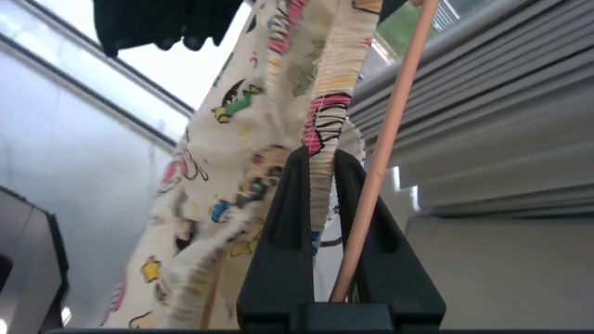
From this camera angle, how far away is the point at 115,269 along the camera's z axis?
0.885 meters

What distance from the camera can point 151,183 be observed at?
98.3cm
